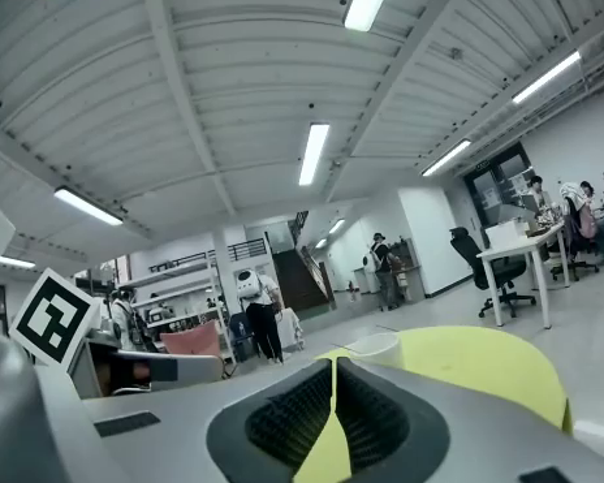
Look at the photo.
Question: Less than 3 m from the camera: is that where pixel (369, 289) is? (yes/no)
Answer: no

Question: is pixel (186, 176) nearer to camera compared to pixel (495, 287)
(yes/no)
Answer: no

Question: What's the depth to pixel (457, 132) in m?
Answer: 2.92 m

Question: What's the 3D distance pixel (495, 287) to pixel (186, 176) in m?
Answer: 4.30 m

Question: Pixel (206, 238) is how far from the camera in m?
Answer: 5.49 m

Question: Less than 8.5 m between the lens and pixel (388, 281)? (yes/no)
Answer: yes

